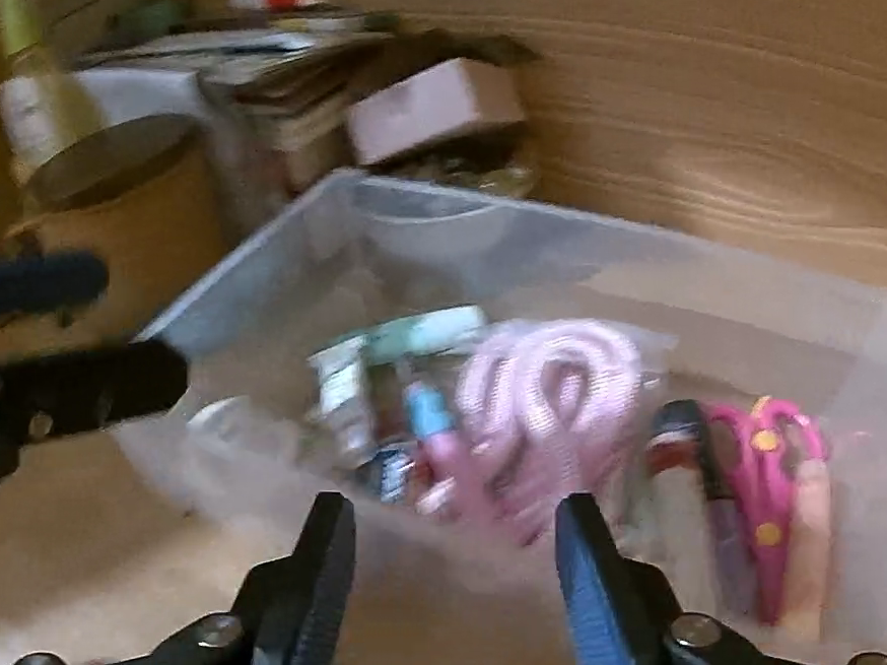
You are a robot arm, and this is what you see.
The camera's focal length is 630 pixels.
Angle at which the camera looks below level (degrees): 40 deg
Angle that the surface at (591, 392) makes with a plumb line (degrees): 65 deg
